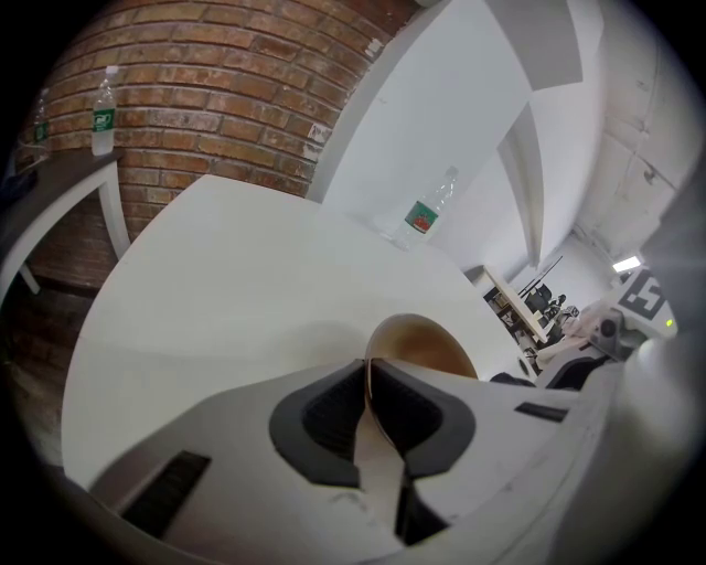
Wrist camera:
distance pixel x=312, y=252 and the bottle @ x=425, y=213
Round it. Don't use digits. twenty-six centimetres
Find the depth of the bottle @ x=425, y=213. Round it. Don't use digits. thirty-three centimetres
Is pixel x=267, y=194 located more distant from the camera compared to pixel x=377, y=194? no
